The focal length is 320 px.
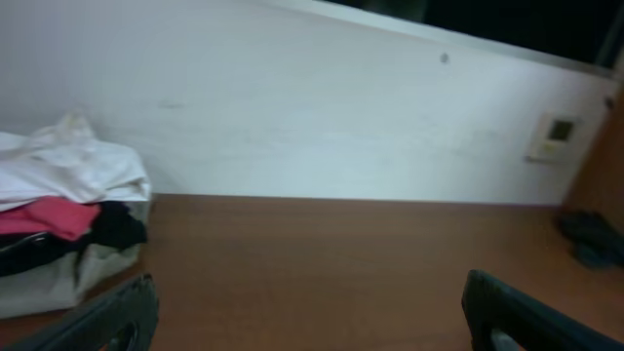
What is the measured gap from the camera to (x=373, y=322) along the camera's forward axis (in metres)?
0.388

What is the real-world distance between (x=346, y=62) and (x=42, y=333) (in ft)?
1.993

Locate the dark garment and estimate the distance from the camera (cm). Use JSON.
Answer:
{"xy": [590, 239], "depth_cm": 70.0}

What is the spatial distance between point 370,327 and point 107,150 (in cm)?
42.8

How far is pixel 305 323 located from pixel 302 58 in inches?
17.34

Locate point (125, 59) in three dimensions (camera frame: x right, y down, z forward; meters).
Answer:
(-0.301, -0.186, 0.502)

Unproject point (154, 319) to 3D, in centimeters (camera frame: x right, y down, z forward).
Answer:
(-4.8, 4.3, 9.4)

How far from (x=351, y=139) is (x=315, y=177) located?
0.111m

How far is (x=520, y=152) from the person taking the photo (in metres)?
0.822

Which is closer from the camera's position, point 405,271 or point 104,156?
point 104,156

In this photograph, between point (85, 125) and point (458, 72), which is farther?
point (458, 72)

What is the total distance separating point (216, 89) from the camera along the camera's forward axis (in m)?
0.557

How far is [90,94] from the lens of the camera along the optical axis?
0.506m

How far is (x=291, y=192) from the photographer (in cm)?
67.9

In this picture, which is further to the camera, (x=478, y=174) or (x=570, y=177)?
(x=570, y=177)

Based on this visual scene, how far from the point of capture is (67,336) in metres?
0.062

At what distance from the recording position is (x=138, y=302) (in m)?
0.085

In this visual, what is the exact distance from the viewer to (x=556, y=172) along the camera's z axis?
890 mm
